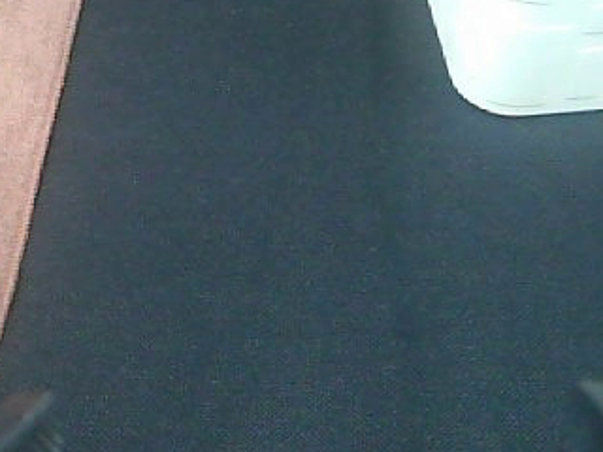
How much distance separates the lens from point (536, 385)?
1.278ft

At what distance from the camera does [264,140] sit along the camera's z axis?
1.558ft

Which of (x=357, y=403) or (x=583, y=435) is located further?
(x=357, y=403)

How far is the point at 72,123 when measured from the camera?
0.479m

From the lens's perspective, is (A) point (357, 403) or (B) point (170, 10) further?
(B) point (170, 10)

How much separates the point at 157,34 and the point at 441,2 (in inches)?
6.18

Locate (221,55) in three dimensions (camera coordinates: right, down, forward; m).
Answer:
(-0.044, -0.093, 0.513)

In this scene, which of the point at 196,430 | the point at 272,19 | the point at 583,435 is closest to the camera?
the point at 583,435

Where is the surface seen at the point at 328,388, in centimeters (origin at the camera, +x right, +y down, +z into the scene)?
(1.1, 6.7, 38.8)

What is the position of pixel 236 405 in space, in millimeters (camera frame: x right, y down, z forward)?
(-26, 73, 383)

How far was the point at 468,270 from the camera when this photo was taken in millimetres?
425

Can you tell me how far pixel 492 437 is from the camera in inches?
14.76

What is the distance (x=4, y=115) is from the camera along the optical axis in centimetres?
48.1

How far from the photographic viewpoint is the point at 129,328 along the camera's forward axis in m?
0.405

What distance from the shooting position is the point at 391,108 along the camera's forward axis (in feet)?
1.608

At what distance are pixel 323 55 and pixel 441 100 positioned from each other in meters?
0.071

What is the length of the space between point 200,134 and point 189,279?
3.51 inches

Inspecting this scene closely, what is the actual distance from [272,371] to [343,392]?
1.22 inches

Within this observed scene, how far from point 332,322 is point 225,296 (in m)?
0.049

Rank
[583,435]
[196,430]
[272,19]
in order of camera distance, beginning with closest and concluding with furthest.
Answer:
1. [583,435]
2. [196,430]
3. [272,19]

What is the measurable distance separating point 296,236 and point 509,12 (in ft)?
0.462

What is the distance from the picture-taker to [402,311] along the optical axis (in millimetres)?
411

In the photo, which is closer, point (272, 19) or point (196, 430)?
point (196, 430)
